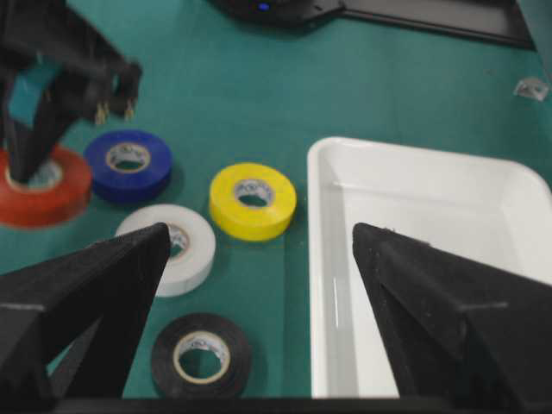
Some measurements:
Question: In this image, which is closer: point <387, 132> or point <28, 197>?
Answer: point <28, 197>

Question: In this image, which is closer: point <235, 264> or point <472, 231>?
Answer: point <235, 264>

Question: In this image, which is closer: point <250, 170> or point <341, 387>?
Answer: point <341, 387>

